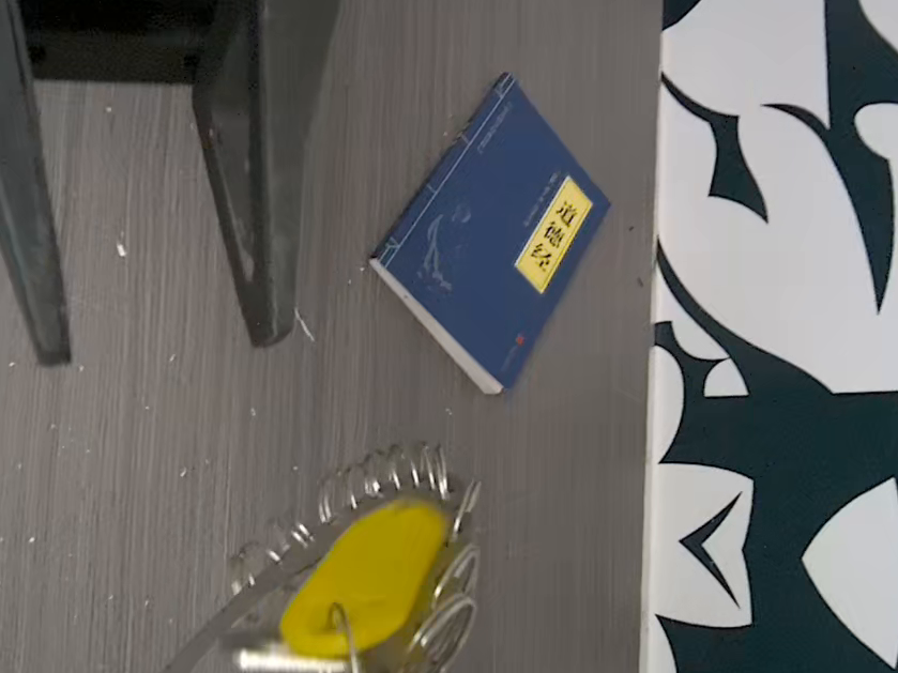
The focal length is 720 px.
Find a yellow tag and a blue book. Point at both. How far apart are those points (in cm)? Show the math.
Yellow tag: at (563, 222), depth ≈ 54.8 cm
Blue book: at (477, 257), depth ≈ 50.7 cm
Gap across the image ≈ 7.9 cm
Depth gap = 54.8 − 50.7 = 4.1 cm
Distance = √(gap across the image² + depth gap²) = √(7.9² + 4.1²) = 8.9 cm
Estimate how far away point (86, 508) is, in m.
0.381
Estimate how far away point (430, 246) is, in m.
0.489
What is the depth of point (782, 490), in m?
0.551
